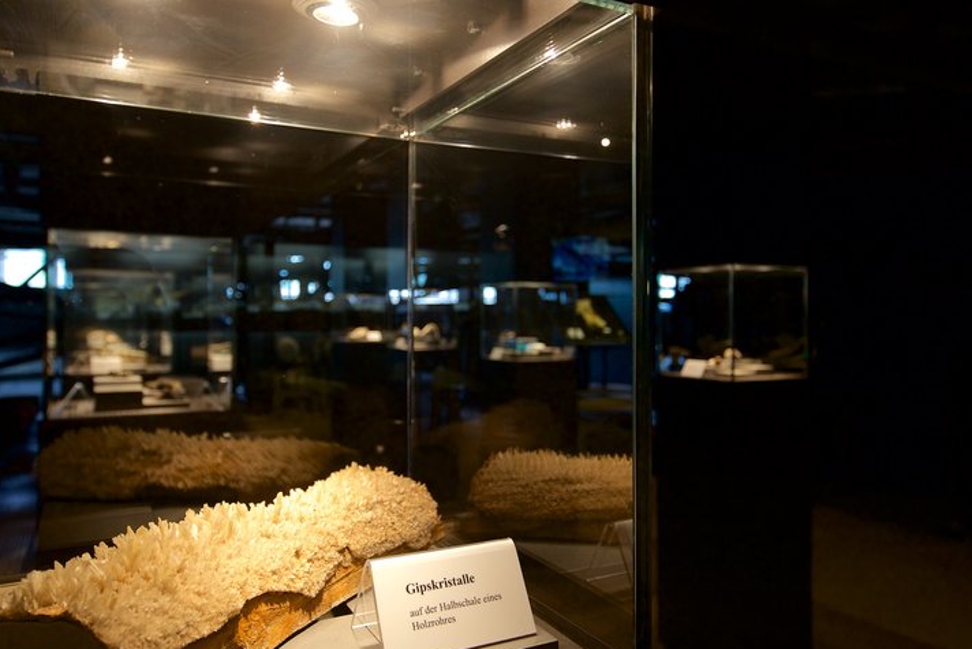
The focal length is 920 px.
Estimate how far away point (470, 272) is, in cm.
229.6
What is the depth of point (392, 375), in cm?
219.8
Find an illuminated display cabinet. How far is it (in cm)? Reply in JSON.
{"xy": [735, 323], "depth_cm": 312.2}
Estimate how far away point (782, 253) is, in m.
3.220
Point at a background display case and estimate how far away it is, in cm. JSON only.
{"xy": [736, 470], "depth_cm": 284.8}
